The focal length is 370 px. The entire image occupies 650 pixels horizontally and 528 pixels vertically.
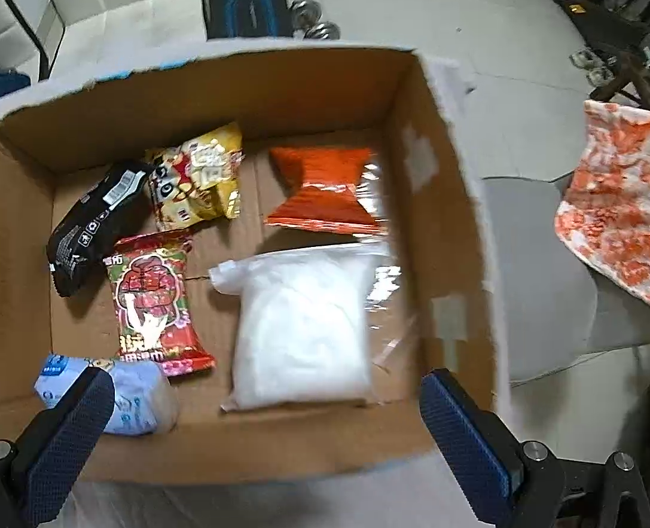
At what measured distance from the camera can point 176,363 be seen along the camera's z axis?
24.7 cm

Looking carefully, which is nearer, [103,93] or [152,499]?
[103,93]

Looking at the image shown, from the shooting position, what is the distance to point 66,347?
260 mm

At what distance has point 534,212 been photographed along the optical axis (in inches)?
27.49

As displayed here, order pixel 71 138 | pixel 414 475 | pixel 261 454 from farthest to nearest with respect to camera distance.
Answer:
1. pixel 414 475
2. pixel 71 138
3. pixel 261 454

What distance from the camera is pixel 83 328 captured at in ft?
0.871

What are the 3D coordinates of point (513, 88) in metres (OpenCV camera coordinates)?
(0.862, -0.754, 1.342)

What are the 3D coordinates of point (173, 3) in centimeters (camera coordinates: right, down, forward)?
(-35.9, -68.2, 71.8)

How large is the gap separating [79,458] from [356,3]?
175.3 cm

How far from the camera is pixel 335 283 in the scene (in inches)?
9.74

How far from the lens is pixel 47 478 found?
56 mm

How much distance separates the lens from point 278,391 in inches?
9.00

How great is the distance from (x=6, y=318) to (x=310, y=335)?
23.4 centimetres

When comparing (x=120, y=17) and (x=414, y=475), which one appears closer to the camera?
(x=414, y=475)

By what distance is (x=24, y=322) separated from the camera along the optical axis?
0.224m

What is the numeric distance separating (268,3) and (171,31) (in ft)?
1.954

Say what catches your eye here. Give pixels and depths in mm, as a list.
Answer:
- black snack pack [94,224]: 235 mm
- pale blue pack [136,397]: 209 mm
- yellow bag [203,182]: 267 mm
- open cardboard box [10,242]: 215 mm
- red packet [154,302]: 250 mm
- orange bag [321,194]: 257 mm

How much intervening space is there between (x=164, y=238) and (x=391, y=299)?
19.1 cm
